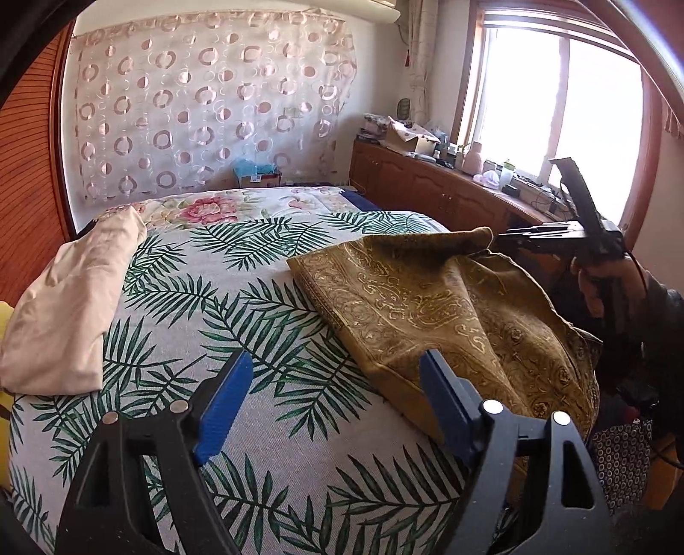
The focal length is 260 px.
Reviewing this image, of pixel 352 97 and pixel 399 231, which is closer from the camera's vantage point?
pixel 399 231

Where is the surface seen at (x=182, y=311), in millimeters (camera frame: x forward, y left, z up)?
(220, 144, -22)

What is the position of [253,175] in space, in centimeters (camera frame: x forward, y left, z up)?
(167.2, 57.2, 78.7)

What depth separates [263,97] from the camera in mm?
1509

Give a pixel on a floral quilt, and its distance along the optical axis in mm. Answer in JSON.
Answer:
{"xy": [203, 213], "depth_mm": 1018}

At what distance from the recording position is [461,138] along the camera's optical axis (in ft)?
5.191

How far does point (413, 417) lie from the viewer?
16.4 cm

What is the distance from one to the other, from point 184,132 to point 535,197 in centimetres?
232.2

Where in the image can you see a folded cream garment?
(73, 299)

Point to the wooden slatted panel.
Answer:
(26, 192)

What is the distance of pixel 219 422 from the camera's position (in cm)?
7.6

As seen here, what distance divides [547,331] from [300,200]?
47.84 inches

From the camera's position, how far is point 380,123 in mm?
1743

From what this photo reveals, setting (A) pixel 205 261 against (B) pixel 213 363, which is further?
(A) pixel 205 261

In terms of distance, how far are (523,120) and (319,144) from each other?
1.588 m

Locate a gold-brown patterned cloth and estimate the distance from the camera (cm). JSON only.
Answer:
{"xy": [406, 299], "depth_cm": 26.2}

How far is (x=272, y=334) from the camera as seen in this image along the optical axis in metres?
0.218

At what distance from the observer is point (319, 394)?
17.9 cm

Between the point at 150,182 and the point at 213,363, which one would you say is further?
the point at 150,182

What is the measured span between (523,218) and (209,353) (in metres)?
1.365

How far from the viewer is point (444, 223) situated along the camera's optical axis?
1.481 m

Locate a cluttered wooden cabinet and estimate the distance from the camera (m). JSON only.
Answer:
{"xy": [428, 188], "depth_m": 1.521}

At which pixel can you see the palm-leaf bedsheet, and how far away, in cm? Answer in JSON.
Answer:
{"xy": [257, 427], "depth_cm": 15.2}
